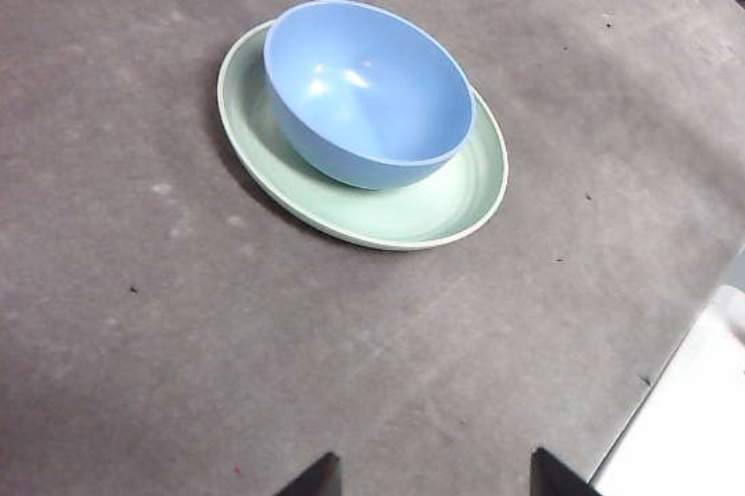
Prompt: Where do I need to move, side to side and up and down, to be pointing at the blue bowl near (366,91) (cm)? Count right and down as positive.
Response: (-5.2, -6.7)

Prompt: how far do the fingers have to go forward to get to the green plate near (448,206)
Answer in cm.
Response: 33.4

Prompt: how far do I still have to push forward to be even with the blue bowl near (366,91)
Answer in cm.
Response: 37.3

